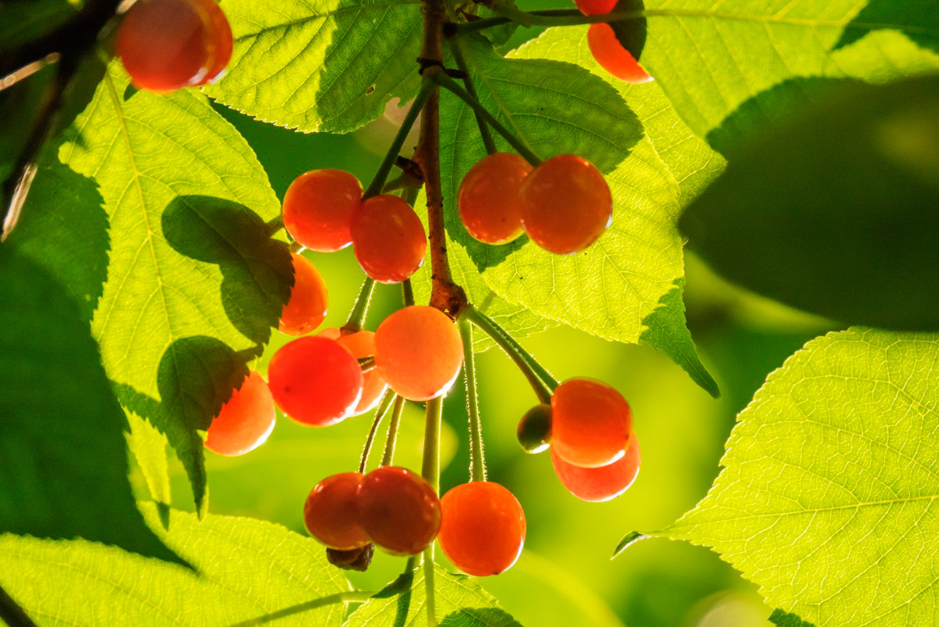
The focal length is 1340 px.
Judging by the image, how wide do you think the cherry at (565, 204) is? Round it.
1 cm
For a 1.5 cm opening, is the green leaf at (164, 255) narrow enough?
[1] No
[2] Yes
1
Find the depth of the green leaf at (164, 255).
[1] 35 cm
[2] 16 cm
2
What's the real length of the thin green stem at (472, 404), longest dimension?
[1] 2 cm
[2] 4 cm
1
